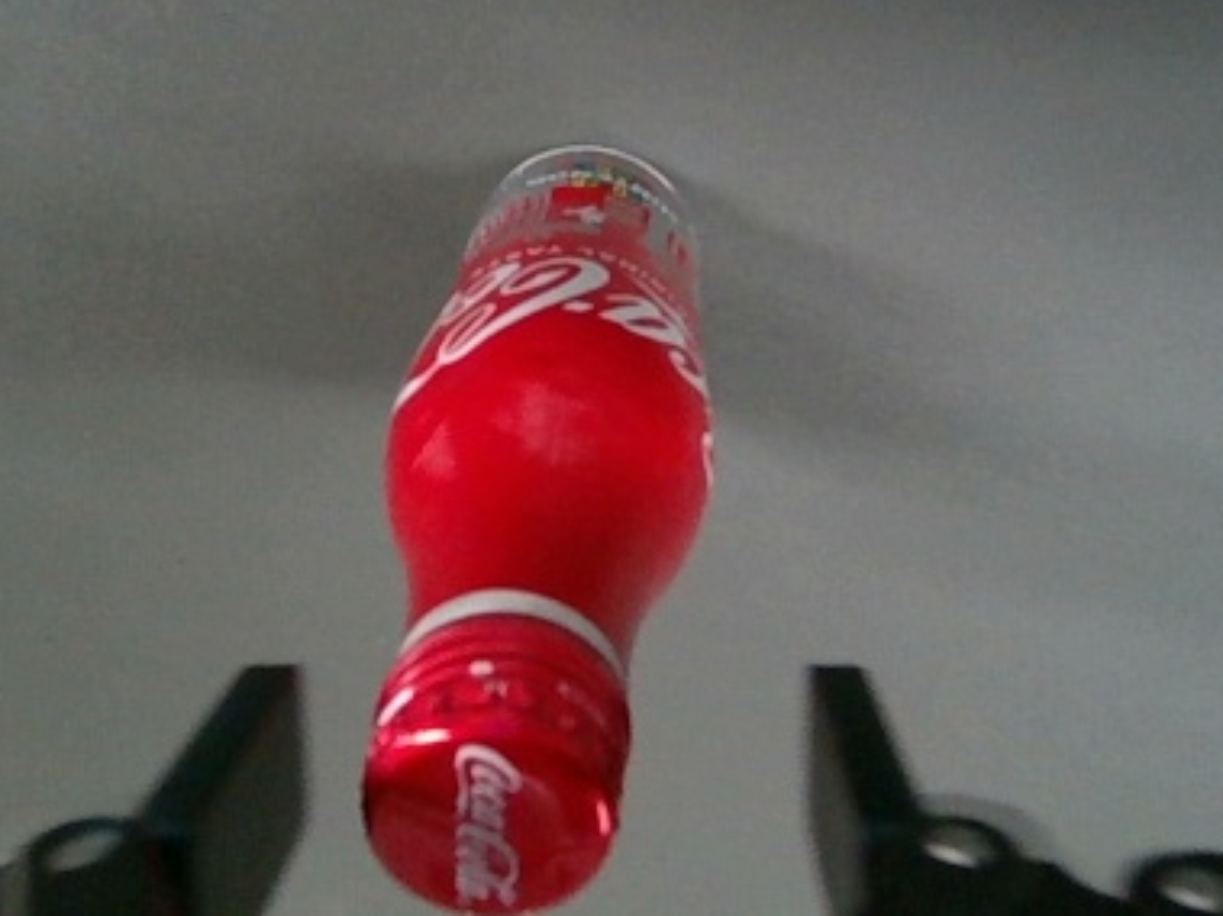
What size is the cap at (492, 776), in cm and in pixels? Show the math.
Actual size: about 3.0 cm
Edge pixels: (471, 914), (518, 618)
Apparent size = sqrt((518 - 471)^2 + (914 - 618)^2) = 300 px
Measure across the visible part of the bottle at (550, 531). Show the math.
Actual size: about 4.1 cm
Edge pixels: (392, 519), (692, 542)
Apparent size = sqrt((692 - 392)^2 + (542 - 519)^2) = 301 px
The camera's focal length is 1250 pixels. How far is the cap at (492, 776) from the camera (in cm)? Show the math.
Depth = focal length * actual size / apparent size = 1250 * 3.0 / 300 = 12.5 cm
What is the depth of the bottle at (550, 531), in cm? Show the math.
Depth = focal length * actual size / apparent size = 1250 * 4.1 / 301 = 17.0 cm
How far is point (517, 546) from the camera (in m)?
0.151
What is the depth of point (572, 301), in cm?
18.6
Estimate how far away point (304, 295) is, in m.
0.296
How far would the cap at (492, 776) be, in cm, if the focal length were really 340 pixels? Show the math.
Depth = focal length * actual size / apparent size = 340 * 3.0 / 300 = 3.4 cm
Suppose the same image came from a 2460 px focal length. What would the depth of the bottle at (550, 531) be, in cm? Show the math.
Depth = focal length * actual size / apparent size = 2460 * 4.1 / 301 = 33.5 cm
